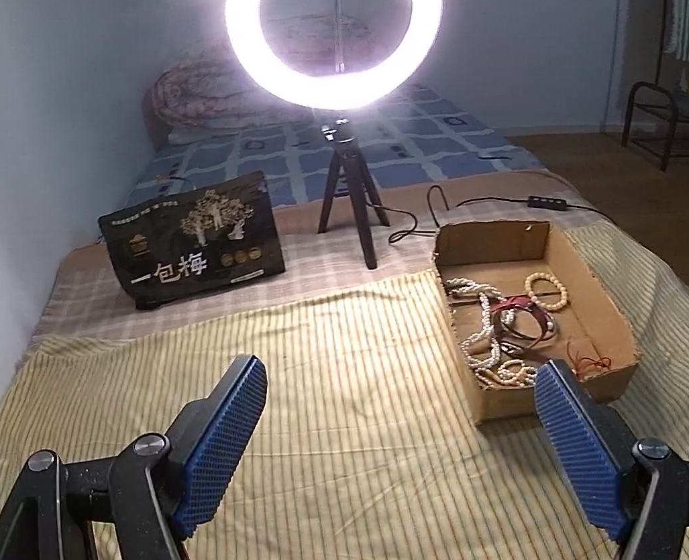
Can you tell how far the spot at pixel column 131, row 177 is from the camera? approximately 102.4 cm
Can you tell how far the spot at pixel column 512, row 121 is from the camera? approximately 189.5 cm
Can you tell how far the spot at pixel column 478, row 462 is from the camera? approximately 32.9 cm
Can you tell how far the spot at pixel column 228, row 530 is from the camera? approximately 30.3 cm
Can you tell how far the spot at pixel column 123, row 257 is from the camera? approximately 50.5 cm
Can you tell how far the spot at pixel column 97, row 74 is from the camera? approximately 78.9 cm
